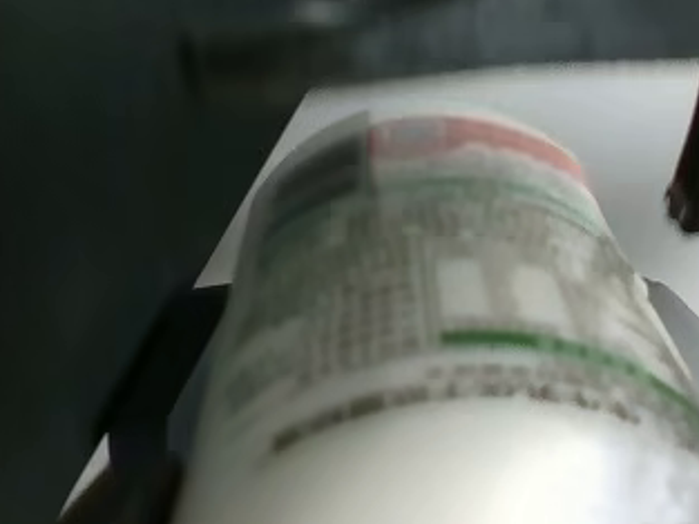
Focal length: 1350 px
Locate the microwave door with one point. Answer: The camera can't see the microwave door from here.
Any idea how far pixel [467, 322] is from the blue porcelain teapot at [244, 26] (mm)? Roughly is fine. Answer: I'd need a view that shows the blue porcelain teapot, and this one doesn't.
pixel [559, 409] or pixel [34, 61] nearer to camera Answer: That's pixel [559, 409].
